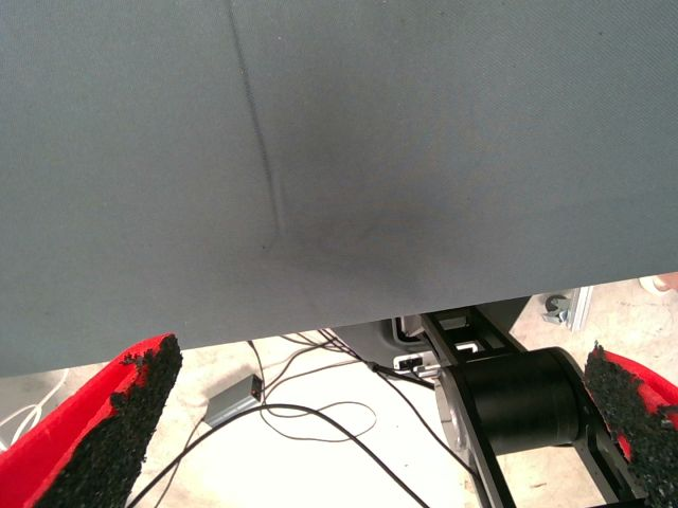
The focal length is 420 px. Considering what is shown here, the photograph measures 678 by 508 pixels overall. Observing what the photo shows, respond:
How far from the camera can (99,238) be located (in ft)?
0.722

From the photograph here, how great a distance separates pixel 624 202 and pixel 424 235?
0.121 m

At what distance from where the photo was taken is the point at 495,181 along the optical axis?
0.227 metres

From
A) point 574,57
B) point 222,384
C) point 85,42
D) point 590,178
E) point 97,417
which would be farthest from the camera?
point 222,384

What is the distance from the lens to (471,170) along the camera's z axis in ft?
0.731

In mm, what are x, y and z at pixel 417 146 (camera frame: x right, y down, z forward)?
(37, -58, 214)

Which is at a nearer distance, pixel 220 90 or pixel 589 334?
pixel 220 90

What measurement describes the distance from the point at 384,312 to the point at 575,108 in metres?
0.154

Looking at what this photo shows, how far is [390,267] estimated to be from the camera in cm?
24.6

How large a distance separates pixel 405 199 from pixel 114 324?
0.186m

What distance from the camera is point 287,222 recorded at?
0.742 ft

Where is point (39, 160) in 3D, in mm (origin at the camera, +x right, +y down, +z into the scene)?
(-149, -48, 199)

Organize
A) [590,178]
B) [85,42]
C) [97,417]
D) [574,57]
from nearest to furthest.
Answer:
[97,417] → [85,42] → [574,57] → [590,178]

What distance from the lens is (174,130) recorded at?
0.648 feet

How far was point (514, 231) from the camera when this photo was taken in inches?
9.57

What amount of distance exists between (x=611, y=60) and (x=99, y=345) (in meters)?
0.325

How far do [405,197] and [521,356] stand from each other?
1.379 feet

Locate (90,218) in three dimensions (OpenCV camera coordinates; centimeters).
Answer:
(-13.3, -2.1, 21.4)

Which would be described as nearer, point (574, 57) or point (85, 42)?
point (85, 42)

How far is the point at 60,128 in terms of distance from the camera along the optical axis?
0.193m

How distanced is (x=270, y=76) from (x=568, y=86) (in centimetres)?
14.8

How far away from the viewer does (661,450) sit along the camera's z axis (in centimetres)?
7.3

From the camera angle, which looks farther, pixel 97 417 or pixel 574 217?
pixel 574 217
